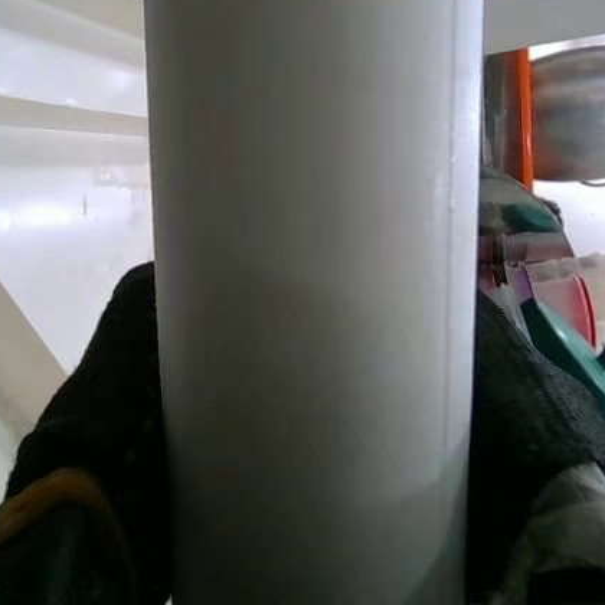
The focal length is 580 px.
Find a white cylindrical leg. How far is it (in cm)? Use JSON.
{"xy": [314, 42], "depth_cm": 5.2}
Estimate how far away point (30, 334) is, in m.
0.19
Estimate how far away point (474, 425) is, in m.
0.06
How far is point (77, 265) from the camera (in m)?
0.25
